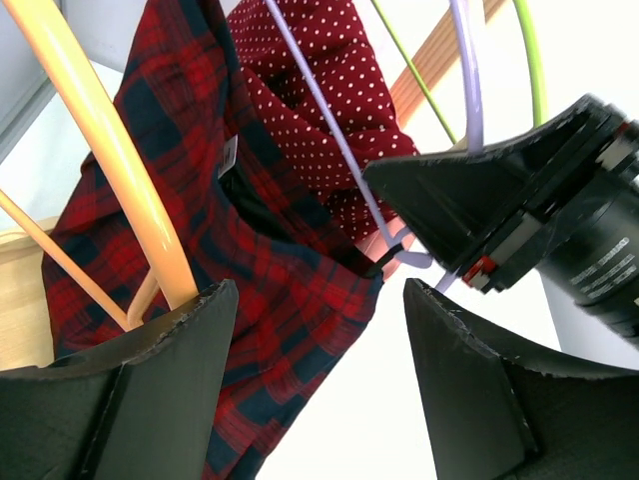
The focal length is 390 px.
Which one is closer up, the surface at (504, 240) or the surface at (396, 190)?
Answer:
surface at (504, 240)
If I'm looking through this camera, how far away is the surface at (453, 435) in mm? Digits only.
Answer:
95
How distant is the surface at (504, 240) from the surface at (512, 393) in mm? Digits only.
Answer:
130
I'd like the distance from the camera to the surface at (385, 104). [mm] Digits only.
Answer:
330
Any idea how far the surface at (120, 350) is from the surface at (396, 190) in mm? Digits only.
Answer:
171
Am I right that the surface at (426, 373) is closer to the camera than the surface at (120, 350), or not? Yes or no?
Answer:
no
